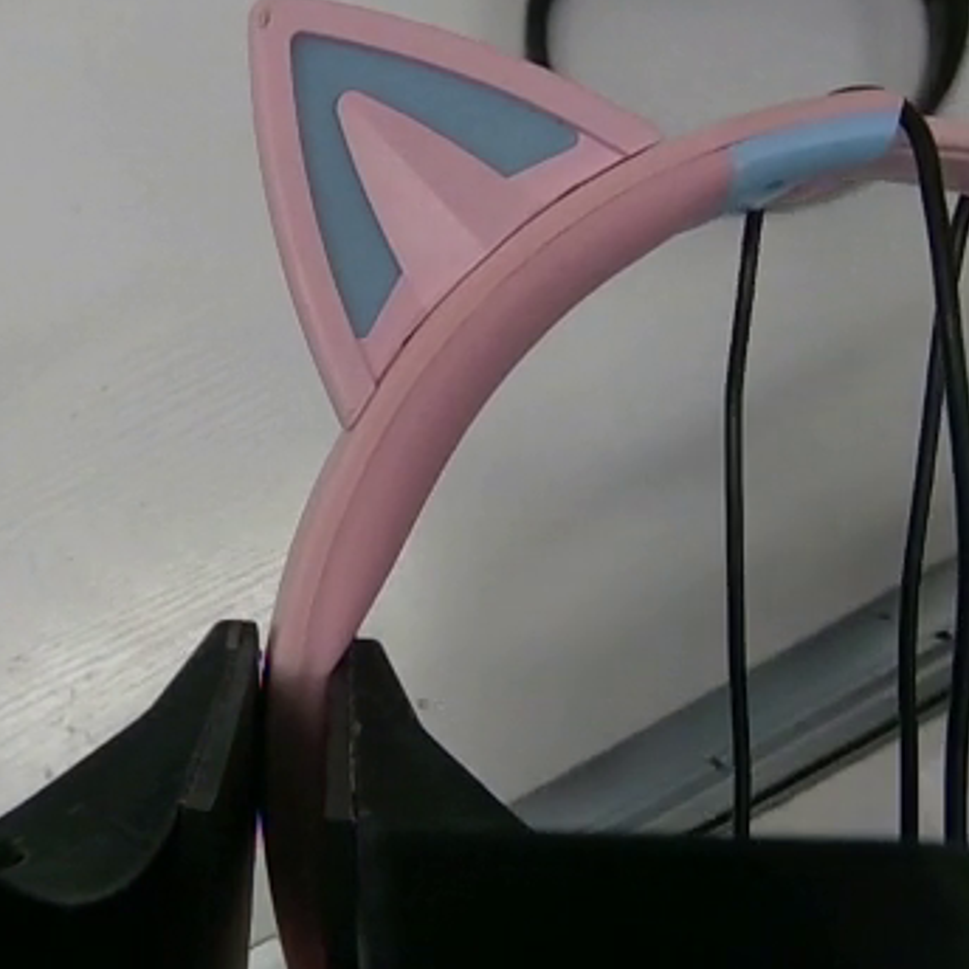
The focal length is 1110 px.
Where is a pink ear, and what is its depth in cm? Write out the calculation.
Location: (415, 145)
Endpoints: (256, 11), (482, 258)
Size in pixels = sqrt((482 - 256)^2 + (258 - 11)^2) = 335 px
Physical size: about 4.0 cm
Depth = focal length * physical size / size in pixels = 1110 * 4.0 / 335 = 13.3 cm
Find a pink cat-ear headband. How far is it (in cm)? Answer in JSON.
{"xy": [460, 192], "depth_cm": 13.1}
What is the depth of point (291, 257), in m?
0.130
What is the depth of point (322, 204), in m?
0.130
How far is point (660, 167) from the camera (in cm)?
13.0
